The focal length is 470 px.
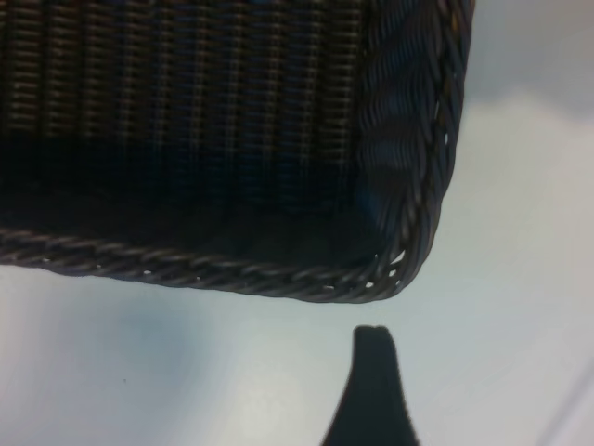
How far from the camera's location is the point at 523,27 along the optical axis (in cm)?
27.8

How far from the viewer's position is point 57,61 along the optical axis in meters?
0.27

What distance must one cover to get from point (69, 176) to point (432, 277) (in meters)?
0.23

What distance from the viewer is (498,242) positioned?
0.30 metres

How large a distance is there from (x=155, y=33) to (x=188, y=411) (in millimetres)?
232

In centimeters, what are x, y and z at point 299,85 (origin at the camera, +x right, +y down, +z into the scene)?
(0.0, -7.2, 27.0)

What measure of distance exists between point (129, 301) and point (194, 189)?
0.306 ft

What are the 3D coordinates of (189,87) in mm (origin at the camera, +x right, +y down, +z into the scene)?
(-62, -71, 272)

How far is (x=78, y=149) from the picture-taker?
27.6 centimetres

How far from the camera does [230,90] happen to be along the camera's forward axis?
271 mm

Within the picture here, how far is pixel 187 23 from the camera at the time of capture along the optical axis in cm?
27.0

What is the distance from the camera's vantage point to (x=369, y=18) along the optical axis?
0.876ft

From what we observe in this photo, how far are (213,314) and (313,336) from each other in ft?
0.21

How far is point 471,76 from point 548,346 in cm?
17.4

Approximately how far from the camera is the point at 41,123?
276mm

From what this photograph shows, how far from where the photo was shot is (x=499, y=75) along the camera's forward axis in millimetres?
283

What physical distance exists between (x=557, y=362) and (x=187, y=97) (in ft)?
0.91

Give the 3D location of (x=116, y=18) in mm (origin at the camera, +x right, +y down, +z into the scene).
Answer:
(-103, -110, 272)
